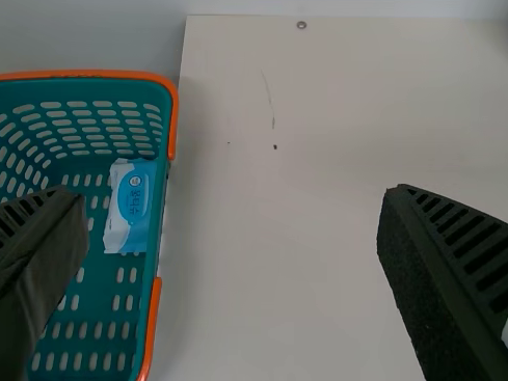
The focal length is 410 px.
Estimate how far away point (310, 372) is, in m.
0.39
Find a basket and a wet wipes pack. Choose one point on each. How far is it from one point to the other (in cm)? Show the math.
Basket: at (24, 133), depth ≈ 55.3 cm
Wet wipes pack: at (132, 177), depth ≈ 58.1 cm
Difference in the image plane ≈ 15.4 cm
Depth difference = 58.1 - 55.3 = 2.8 cm
Straight-line distance = √(difference in the image plane² + depth difference²) = √(15.4² + 2.8²) = 15.7 cm
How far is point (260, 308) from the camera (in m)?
0.42
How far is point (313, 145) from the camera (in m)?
0.51
